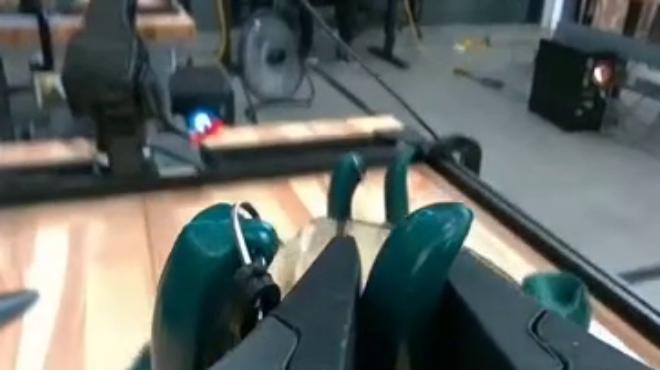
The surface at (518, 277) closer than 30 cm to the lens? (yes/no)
No

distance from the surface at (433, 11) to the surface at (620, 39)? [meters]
Roughly 2.217 m

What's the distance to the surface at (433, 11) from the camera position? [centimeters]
Roughly 537.4 cm

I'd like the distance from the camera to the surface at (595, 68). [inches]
Roughly 132.9 in

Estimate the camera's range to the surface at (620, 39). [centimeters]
Roughly 342.6 cm

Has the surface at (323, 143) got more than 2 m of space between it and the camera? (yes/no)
No

